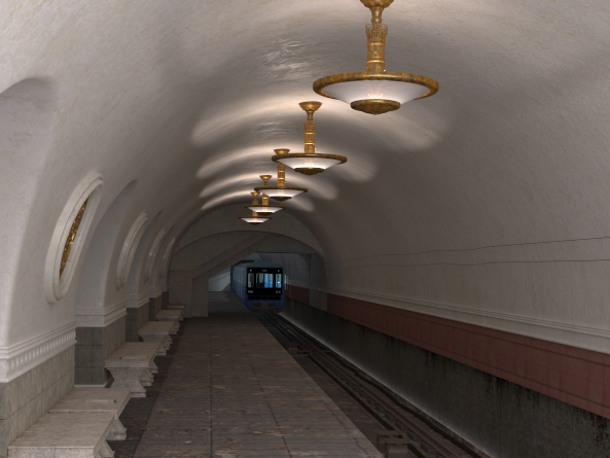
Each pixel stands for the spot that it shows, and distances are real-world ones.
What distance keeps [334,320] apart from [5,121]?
1007 inches

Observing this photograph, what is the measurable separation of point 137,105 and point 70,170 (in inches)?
38.3

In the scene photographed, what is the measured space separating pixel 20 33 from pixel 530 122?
20.2 feet

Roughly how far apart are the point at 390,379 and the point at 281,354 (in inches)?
137

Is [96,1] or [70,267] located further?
[70,267]

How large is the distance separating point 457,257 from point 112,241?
18.7 ft

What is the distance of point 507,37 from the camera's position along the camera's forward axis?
25.4 ft

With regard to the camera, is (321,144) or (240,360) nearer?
(321,144)

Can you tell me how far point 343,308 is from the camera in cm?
2841

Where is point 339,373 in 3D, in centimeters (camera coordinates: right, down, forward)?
(93, 382, 2407)

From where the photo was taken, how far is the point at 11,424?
21.8 feet

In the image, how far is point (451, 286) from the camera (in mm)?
15627

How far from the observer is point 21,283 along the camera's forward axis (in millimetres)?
6734

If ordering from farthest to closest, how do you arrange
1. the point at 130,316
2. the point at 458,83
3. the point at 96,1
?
the point at 130,316 → the point at 458,83 → the point at 96,1

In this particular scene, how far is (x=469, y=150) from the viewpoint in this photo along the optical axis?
449 inches

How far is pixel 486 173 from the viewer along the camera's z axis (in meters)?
11.6

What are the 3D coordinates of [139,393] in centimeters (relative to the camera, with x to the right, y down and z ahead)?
(-228, 227, 1253)

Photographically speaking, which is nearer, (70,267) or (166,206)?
(70,267)

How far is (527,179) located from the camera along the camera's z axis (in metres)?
10.5

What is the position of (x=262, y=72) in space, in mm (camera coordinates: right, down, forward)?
(-446, -1653, 9734)

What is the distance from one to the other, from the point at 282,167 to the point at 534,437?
726 centimetres

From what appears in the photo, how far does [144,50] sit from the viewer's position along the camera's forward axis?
6424 mm

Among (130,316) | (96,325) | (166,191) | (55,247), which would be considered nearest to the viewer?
(55,247)
